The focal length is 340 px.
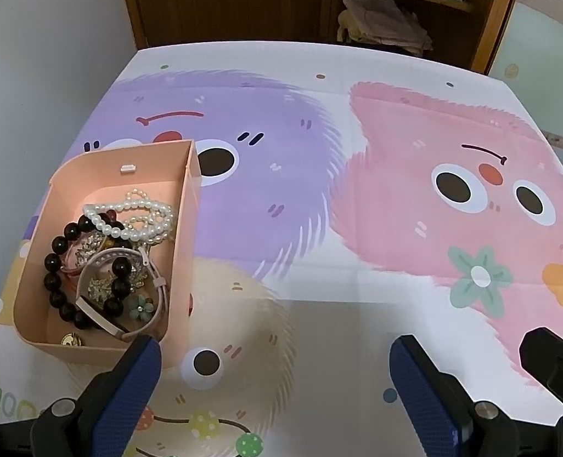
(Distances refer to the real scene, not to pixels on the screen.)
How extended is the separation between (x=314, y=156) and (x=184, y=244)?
16.2 centimetres

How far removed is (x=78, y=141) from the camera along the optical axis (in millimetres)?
345

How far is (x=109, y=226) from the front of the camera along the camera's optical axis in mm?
222

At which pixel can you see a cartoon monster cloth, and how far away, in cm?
(438, 209), 29.5 cm

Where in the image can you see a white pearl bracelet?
(134,217)

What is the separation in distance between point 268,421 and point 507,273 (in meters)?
0.240

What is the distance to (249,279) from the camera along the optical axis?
0.248m

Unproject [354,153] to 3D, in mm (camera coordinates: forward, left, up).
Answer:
(334, -74, 77)

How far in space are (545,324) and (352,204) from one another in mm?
215

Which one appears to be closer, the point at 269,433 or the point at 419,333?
the point at 269,433

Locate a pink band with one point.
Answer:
(142,313)

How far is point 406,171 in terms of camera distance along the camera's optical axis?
0.321 meters

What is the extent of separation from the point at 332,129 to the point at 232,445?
313 mm

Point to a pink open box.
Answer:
(186, 209)

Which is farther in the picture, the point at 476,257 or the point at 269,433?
the point at 476,257

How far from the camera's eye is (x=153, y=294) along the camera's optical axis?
23.2 cm

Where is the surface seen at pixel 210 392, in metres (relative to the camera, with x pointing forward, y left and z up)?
(0.198, 0.046, -0.106)

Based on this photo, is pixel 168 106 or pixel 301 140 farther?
pixel 168 106

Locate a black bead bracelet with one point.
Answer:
[55,264]

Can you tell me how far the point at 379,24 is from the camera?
99.0cm

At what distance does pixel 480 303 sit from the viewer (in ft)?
0.784

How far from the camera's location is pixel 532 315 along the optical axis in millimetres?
232
